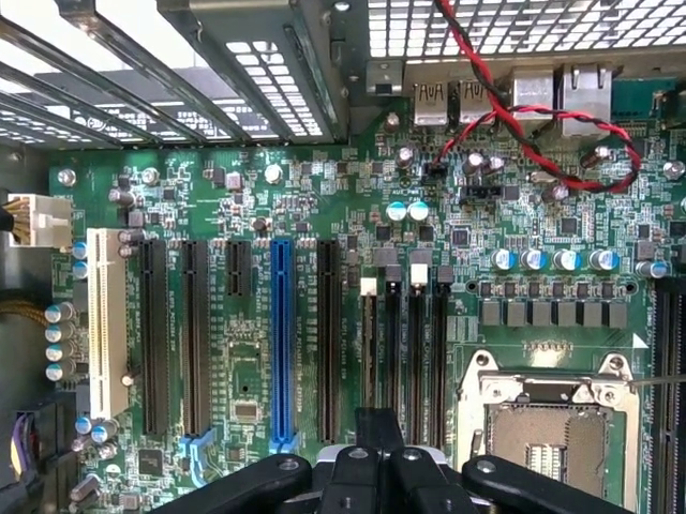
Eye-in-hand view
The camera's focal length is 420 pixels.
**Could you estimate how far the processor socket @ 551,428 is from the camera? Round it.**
18 cm

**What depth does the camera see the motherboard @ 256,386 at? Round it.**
20 cm

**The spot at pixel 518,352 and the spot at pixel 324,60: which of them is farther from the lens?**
the spot at pixel 518,352

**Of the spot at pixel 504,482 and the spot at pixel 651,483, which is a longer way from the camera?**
the spot at pixel 651,483

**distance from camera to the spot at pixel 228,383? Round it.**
20 cm

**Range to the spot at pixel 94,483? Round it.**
20 cm

